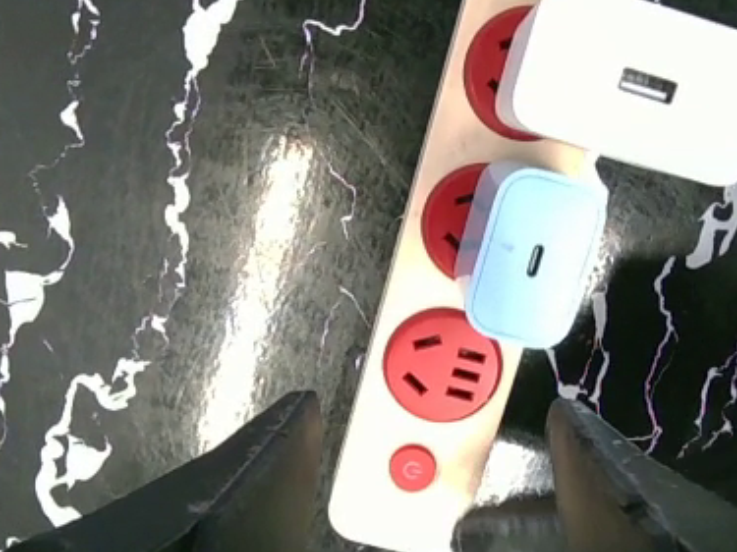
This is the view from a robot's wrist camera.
<question>Range to the narrow beige power strip at (397,433)? No need to be exact.</question>
<answer>In this image, the depth of the narrow beige power strip at (397,433) is roughly 9 inches.</answer>
<question>Hey, which is nearer the camera, pixel (73,46) or the white cube adapter at (649,85)?</question>
<answer>From the camera's viewpoint, the closer of pixel (73,46) and the white cube adapter at (649,85) is the white cube adapter at (649,85).</answer>
<question>Measure how far the white cube adapter at (649,85) and pixel (510,454) are from each other. No need to be exact.</question>
<answer>Pixel (510,454) lies at a distance from the white cube adapter at (649,85) of about 6 inches.</answer>
<question>How long would a straight line from pixel (399,213) to pixel (449,336) be? No need to be exact.</question>
<answer>Measured point to point, pixel (399,213) and pixel (449,336) are 2 inches apart.</answer>
<question>Give an estimate of the distance between pixel (73,46) and the narrow beige power strip at (397,433). No need to be exact.</question>
<answer>From pixel (73,46) to the narrow beige power strip at (397,433) it is 6 inches.</answer>
